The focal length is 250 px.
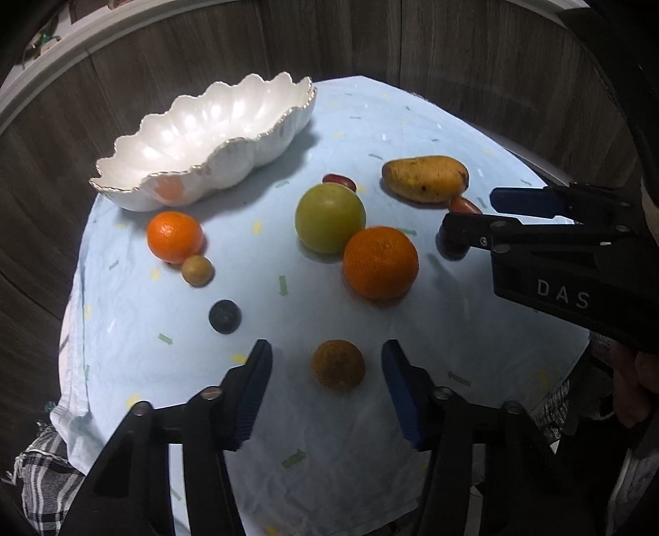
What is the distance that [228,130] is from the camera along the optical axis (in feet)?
0.983

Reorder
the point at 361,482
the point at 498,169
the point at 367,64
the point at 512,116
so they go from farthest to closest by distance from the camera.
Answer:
the point at 367,64 → the point at 512,116 → the point at 498,169 → the point at 361,482

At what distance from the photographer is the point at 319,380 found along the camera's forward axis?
123mm

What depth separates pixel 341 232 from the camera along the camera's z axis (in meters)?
0.154

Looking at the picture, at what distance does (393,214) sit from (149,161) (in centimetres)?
32.9

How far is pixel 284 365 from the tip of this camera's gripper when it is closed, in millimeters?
29

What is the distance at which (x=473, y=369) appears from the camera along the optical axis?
126 mm

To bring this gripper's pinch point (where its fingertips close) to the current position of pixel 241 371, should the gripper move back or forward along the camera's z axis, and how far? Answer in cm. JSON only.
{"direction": "back", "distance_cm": 4.0}

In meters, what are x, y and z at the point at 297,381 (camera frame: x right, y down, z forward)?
(-0.016, 0.056, 0.133)

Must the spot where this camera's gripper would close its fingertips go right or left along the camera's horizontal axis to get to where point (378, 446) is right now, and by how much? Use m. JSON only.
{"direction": "right", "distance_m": 0.027}

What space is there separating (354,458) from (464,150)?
320 millimetres

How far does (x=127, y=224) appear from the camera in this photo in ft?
0.721

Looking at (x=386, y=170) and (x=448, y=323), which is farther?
(x=386, y=170)

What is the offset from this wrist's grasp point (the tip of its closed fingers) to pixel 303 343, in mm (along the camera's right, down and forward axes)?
(-13, 2, 14)

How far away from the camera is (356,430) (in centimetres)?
11.6

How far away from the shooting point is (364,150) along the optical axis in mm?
249

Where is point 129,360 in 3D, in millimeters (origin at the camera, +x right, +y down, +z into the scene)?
(-147, 60, 141)

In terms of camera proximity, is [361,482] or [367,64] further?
[367,64]

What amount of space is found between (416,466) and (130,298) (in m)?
0.240

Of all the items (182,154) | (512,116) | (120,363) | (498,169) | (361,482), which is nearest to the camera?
(361,482)

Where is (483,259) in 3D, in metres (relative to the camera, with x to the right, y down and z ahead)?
(0.118, -0.015, 0.164)

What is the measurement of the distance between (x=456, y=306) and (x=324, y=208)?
10.4 cm

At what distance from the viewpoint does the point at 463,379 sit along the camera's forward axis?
0.405 feet

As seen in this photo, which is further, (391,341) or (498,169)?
(498,169)

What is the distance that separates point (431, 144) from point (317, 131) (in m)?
0.142

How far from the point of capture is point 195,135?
298mm

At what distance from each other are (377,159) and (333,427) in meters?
0.239
